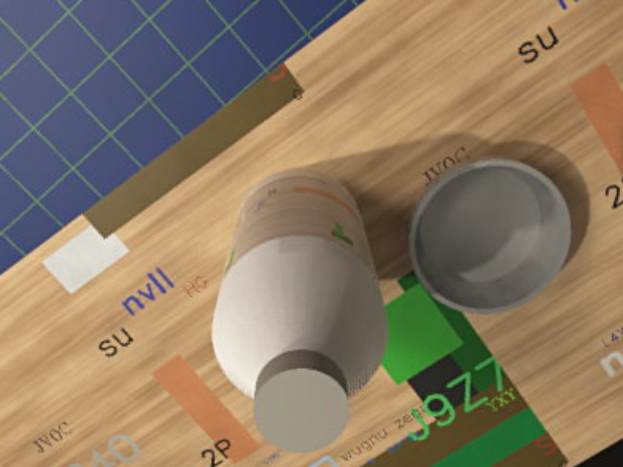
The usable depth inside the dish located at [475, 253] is 0.02 meters.
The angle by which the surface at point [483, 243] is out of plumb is 90°.
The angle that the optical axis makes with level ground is 72°.
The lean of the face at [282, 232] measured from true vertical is 0°.
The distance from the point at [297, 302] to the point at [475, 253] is 0.18 meters.
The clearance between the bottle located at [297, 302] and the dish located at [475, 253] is 0.02 meters.
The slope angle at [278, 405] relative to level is 0°.
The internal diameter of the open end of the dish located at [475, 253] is 0.07 meters.
